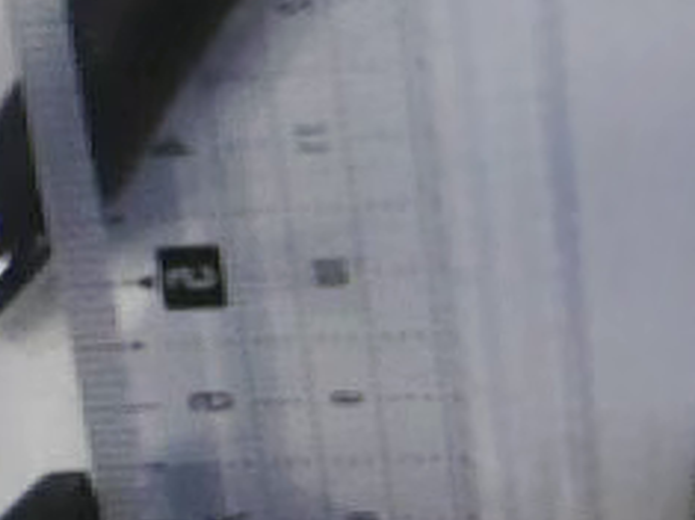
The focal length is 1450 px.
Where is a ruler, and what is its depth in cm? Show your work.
Pixel: (329, 326)
Opposite edges: (67, 295), (571, 208)
Span in the image = sqrt((571 - 67)^2 + (295 - 208)^2) = 511 px
Actual span: about 3.9 cm
Depth = focal length * actual span / span in the image = 1450 * 3.9 / 511 = 11.1 cm
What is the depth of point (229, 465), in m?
0.113
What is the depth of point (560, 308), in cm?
11.7
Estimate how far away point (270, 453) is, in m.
0.113
